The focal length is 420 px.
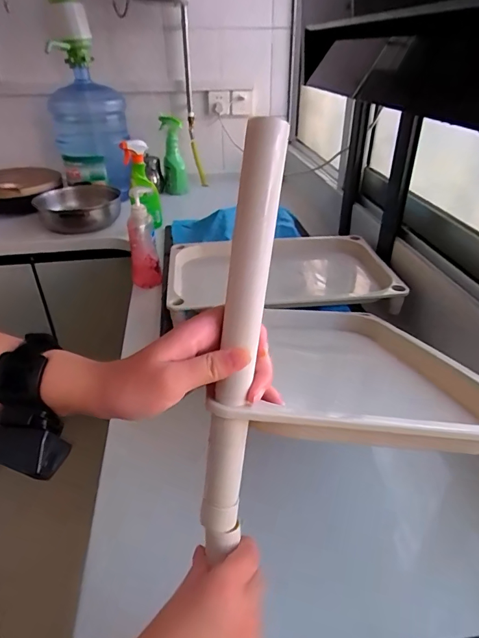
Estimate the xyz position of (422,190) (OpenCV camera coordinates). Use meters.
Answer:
(0.389, -0.273, 0.880)

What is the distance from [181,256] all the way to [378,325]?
0.444 metres

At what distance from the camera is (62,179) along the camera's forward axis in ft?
4.816

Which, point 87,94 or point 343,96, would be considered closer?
point 343,96

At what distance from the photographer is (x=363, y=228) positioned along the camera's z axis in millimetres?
1052

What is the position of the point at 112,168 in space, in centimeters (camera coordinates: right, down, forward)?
(-42.1, -50.1, 137.8)

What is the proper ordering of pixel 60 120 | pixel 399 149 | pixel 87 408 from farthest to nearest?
pixel 60 120
pixel 399 149
pixel 87 408

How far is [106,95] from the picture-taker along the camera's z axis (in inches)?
51.88

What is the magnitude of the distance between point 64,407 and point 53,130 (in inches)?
52.72

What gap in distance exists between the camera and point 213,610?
10.28 inches

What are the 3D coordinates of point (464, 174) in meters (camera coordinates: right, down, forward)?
(0.418, -0.269, 0.771)

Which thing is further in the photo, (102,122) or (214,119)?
(214,119)

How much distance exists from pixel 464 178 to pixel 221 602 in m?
0.810

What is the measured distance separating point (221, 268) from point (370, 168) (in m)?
0.526

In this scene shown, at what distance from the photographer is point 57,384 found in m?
0.295

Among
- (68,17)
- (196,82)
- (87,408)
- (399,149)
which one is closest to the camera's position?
(87,408)

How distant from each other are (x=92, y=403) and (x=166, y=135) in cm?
143.1

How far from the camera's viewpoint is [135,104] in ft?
4.874

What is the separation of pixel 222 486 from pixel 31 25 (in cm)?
154.0

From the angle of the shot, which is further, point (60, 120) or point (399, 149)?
point (60, 120)

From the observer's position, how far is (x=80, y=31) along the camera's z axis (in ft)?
4.067

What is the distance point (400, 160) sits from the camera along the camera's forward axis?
909mm

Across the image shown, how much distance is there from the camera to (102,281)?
51.39 inches
